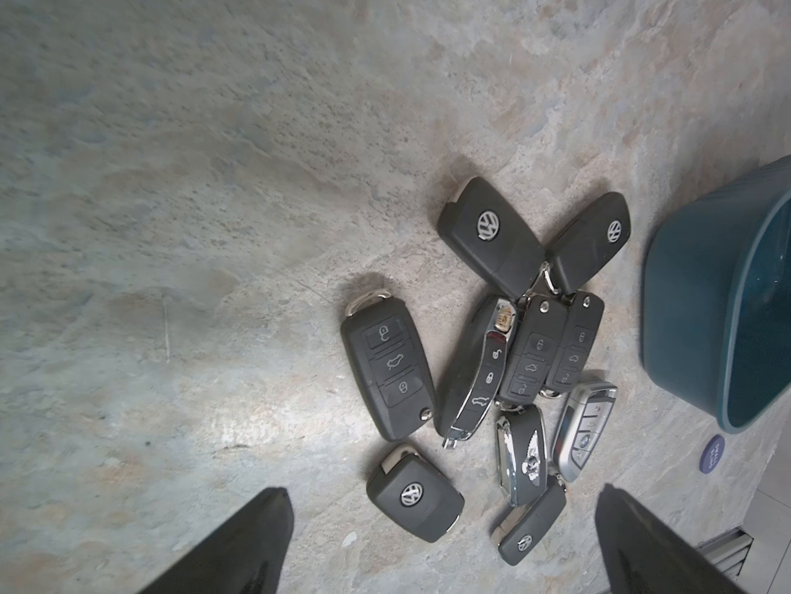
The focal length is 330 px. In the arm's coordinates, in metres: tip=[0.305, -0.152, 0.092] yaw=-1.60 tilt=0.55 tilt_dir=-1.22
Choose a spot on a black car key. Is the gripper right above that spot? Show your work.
Black car key: at (380, 335)
Spot straight below the gripper: (373, 395)
Error right in the image ≈ 0.005 m
Error up in the image ≈ 0.026 m
Image right, in the arm's axes = (cos(yaw), sin(yaw)) = (cos(-1.60), sin(-1.60)) = (-0.029, -1.000)
Image up, in the arm's axes = (-sin(yaw), cos(yaw)) = (1.000, -0.029)
Move = error right × image right + error up × image up = 0.005 × (-0.029, -1.000) + 0.026 × (1.000, -0.029) = (0.026, -0.006) m
Goal = tip + move = (0.305, -0.152) + (0.026, -0.006) = (0.331, -0.158) m
Distance to move = √(0.026² + (-0.006)²) = 0.027 m
Lined up (within 0.02 m)? 0.027 ≥ 0.02, so no
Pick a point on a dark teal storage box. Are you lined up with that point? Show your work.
Dark teal storage box: at (789, 293)
Spot straight below the gripper: (373, 395)
Error right in the image ≈ 0.436 m
Error up in the image ≈ -0.001 m
Image right, in the arm's axes = (cos(yaw), sin(yaw)) = (cos(-1.60), sin(-1.60)) = (-0.029, -1.000)
Image up, in the arm's axes = (-sin(yaw), cos(yaw)) = (1.000, -0.029)
Move = error right × image right + error up × image up = 0.436 × (-0.029, -1.000) + (-0.001) × (1.000, -0.029) = (-0.014, -0.436) m
Goal = tip + move = (0.305, -0.152) + (-0.014, -0.436) = (0.291, -0.588) m
Distance to move = √((-0.014)² + (-0.436)²) = 0.436 m
Lined up (within 0.02 m)? 0.436 ≥ 0.02, so no
